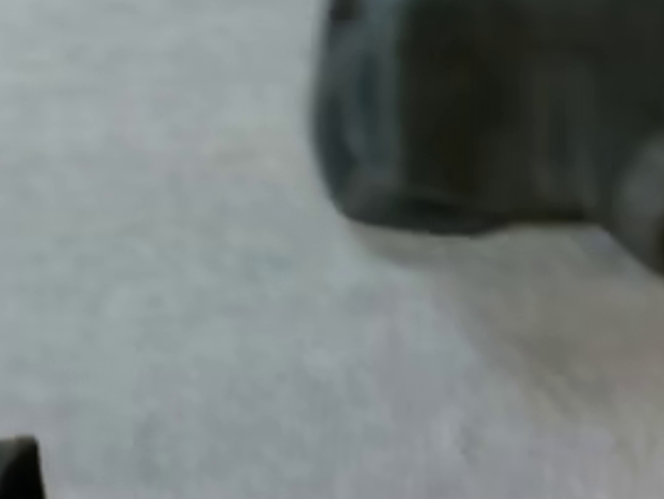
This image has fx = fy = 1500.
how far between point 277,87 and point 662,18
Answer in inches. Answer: 6.2 inches
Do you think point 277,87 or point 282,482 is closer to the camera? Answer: point 282,482
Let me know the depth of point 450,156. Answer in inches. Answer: 18.5 inches
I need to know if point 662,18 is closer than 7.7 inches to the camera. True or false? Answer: false
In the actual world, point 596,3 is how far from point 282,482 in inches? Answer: 6.7 inches
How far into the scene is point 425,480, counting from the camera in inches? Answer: 17.4 inches
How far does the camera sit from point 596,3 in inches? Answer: 17.3 inches
